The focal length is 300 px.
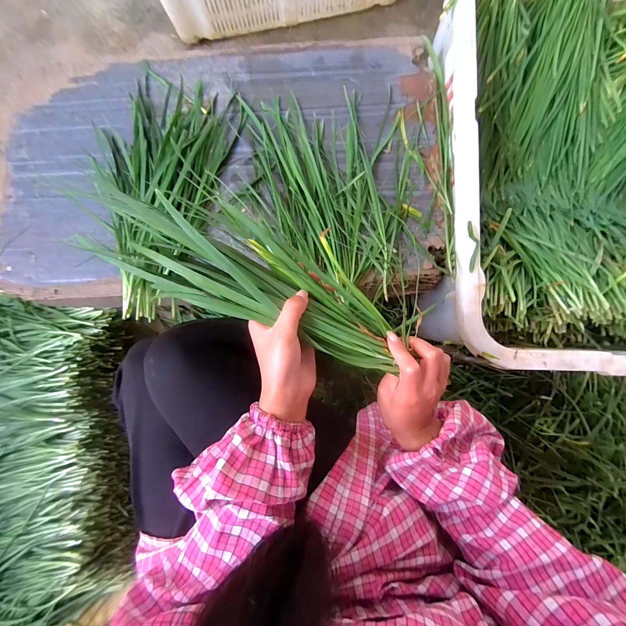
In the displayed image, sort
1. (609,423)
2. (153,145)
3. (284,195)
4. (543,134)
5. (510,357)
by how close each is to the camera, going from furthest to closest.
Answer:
(609,423) → (543,134) → (153,145) → (284,195) → (510,357)

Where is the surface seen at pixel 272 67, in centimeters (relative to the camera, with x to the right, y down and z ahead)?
(-6.8, -41.8, 51.6)

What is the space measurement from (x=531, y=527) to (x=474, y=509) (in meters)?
0.044

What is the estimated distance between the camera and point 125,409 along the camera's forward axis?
1.256ft

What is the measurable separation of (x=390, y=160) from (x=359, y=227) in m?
0.130

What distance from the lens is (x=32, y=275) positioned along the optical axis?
49.6cm

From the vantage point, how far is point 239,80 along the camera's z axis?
1.686 ft

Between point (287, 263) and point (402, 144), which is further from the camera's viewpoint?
point (402, 144)

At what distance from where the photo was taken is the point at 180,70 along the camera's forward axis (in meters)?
0.523

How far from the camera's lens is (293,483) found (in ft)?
0.794

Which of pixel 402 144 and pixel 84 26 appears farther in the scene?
pixel 84 26

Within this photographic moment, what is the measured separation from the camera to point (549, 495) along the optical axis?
23.99 inches

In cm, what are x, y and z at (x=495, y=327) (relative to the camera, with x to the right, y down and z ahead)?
(29.0, 2.3, 48.4)

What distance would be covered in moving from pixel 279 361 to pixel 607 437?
0.785m

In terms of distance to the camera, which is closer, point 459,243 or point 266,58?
point 459,243

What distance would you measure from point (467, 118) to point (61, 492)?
0.887m

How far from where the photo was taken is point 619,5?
0.504 metres

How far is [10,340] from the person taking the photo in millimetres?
658

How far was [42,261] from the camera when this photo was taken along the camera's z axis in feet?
1.643

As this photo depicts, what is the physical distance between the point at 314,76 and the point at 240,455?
1.889 feet

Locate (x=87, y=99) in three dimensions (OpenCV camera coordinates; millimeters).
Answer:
(-395, -373, 530)

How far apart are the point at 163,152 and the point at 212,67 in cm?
17.9

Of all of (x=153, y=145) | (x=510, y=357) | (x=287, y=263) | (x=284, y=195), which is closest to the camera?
(x=287, y=263)
